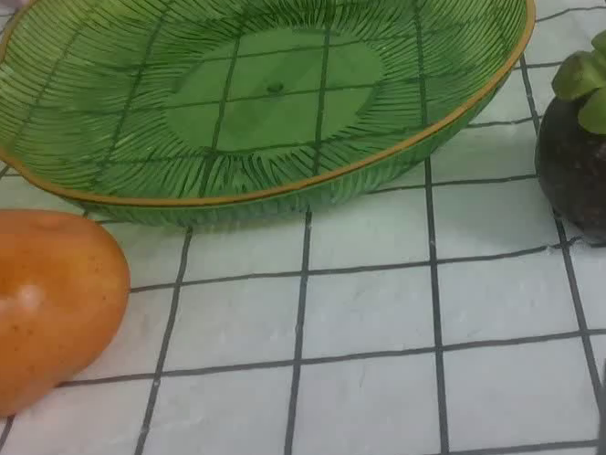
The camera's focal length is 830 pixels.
far object the point at column 214, row 26 vs the point at column 58, row 191: the point at column 214, row 26
the point at column 18, row 188 depth (from camera): 0.38 meters
spatial distance the point at column 500, row 368 to the point at column 18, row 188: 0.23 meters
the point at column 333, row 426 z-depth: 0.26 meters
the point at column 31, row 202 depth: 0.37 meters
distance between the point at column 58, row 191 and the point at column 214, row 26: 0.16 meters
the point at column 500, row 368 distance from viewpoint: 0.26 meters
